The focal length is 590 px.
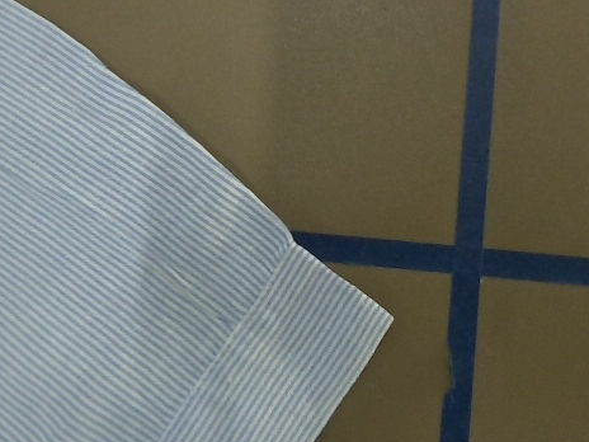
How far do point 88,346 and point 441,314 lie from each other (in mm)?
123

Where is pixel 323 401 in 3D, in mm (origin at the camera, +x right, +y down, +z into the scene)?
(10, 62, 203)

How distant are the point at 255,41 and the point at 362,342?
114 mm

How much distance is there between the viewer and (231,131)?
21.2cm

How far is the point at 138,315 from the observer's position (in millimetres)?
209

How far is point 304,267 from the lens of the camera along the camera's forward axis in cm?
20.3

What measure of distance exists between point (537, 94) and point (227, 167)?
114mm

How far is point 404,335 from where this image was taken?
0.204 meters

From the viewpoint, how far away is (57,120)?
0.704 feet

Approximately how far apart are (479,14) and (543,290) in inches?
4.00

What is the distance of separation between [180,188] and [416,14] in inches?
4.19

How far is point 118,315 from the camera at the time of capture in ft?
0.687

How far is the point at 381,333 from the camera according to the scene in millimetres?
202

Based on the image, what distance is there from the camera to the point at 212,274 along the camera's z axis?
0.209m

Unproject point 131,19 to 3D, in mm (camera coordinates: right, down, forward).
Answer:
(-60, -74, 217)

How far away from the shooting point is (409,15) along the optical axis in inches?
8.30

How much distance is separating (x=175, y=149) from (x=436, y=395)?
4.93 inches

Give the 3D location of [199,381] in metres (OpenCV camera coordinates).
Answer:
(-0.032, 0.055, 0.205)
